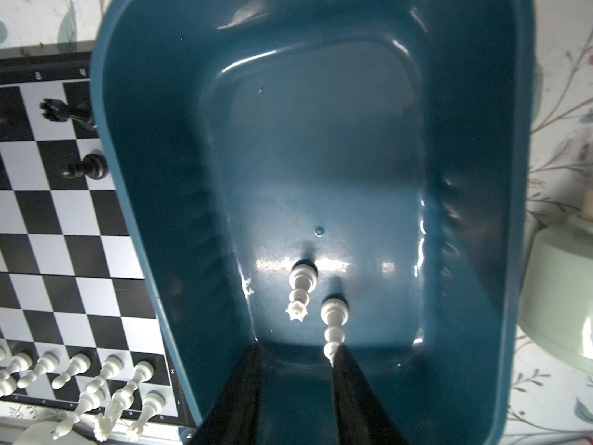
**Question:** Horizontally speaking, is the black square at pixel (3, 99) between the white chessman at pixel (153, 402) and the right edge of the image?
**Answer:** no

**Question:** If the column index for the white chessman were accidentally copied from the black square, would it be too small or too large, with columns numbered left to right?
**Answer:** too small

**Question:** With the camera turning rightward, would whatever is at the centre of the current view leave the shot later or earlier than the pawn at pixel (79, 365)?
**Answer:** later

**Question:** With pixel rows counted downward from the top edge, which has the larger row number, the white chessman or the black square?
**Answer:** the white chessman

**Question:** Scanning the camera image from right to left, does the pawn show up earlier than the gripper?
**Answer:** no

**Question:** If the picture loses rows of pixels from its bottom, does the white chessman outlast the black square?
**Answer:** no

